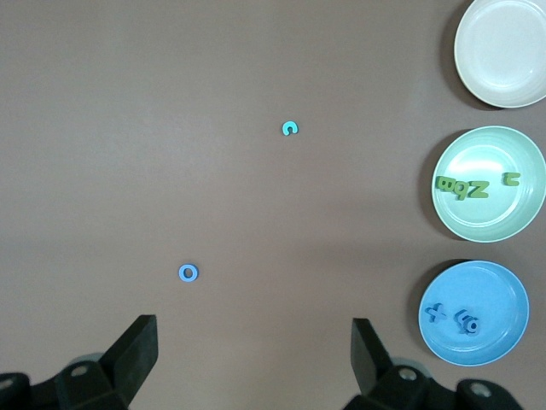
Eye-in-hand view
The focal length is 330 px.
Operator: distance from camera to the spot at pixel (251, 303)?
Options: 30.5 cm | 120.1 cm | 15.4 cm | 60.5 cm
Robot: 60.5 cm
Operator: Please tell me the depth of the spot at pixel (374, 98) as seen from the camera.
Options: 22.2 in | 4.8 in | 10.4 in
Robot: 22.2 in
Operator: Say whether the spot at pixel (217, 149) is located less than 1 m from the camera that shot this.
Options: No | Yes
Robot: Yes
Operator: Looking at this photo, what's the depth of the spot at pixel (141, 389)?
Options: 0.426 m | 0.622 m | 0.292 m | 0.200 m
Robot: 0.622 m
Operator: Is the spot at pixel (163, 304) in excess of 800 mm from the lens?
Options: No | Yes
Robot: No
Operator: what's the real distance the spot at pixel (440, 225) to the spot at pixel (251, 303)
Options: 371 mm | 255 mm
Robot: 371 mm
